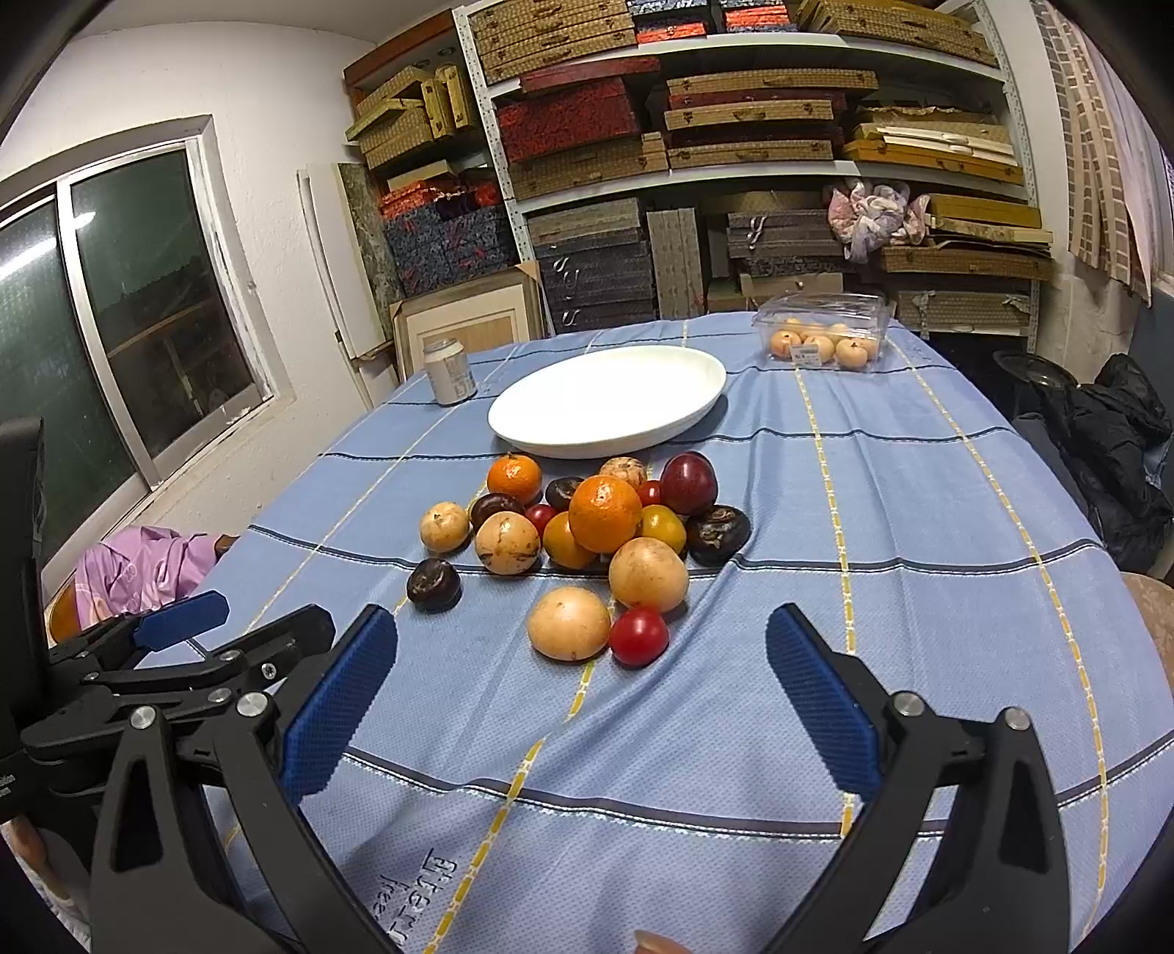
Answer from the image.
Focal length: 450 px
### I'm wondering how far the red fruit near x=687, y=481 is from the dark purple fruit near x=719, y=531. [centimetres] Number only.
3.8

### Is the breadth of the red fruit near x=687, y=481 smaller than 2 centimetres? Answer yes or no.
no

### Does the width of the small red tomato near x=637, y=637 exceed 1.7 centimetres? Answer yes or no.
yes

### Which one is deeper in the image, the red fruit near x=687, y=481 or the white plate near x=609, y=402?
white plate

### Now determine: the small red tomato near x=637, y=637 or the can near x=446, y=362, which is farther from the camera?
can

